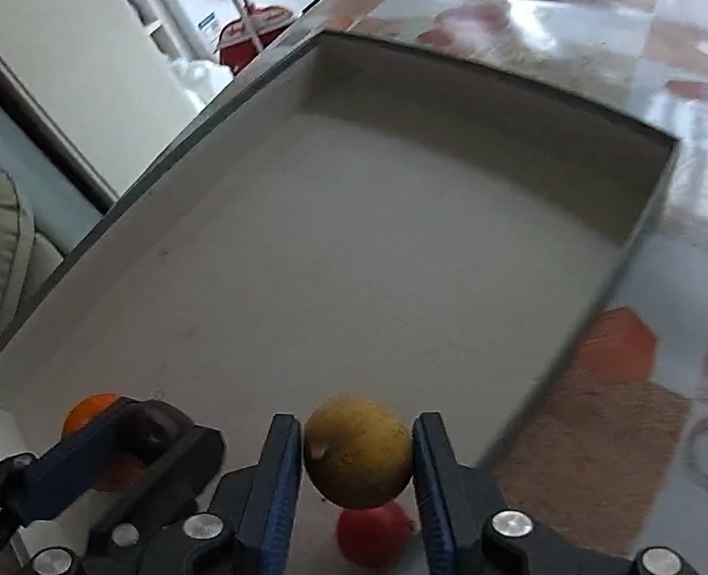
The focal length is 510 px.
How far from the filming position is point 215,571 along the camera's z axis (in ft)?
0.230

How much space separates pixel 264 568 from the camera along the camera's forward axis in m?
0.070

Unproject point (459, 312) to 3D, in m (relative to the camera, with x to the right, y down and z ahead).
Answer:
(0.040, 0.009, 0.188)

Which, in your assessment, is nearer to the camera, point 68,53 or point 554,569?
point 554,569

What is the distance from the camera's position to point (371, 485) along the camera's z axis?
102mm

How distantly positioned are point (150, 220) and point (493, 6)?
0.263 metres

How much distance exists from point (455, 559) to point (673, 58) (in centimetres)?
29.6

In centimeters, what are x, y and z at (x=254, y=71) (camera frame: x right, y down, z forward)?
(-7.1, -15.4, 33.4)

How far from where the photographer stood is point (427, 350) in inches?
7.23

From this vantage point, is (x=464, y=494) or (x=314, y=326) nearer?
(x=464, y=494)

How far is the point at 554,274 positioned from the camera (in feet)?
0.604

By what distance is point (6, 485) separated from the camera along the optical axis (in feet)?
0.397

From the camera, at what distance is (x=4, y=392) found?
222 millimetres

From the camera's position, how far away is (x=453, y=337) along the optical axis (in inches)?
7.21

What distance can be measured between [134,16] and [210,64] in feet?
1.086

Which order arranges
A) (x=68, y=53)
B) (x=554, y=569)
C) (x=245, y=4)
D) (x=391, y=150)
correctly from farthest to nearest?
1. (x=245, y=4)
2. (x=68, y=53)
3. (x=391, y=150)
4. (x=554, y=569)

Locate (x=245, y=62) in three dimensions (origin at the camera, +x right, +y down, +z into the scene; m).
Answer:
(-0.286, -0.598, 1.227)

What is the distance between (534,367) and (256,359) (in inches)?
4.24

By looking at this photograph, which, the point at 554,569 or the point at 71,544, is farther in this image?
the point at 71,544

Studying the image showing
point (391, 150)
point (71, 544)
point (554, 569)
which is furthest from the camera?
point (391, 150)

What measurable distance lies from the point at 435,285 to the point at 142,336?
137 millimetres

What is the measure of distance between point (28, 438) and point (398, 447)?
21.3cm

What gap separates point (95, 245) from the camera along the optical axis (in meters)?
0.234
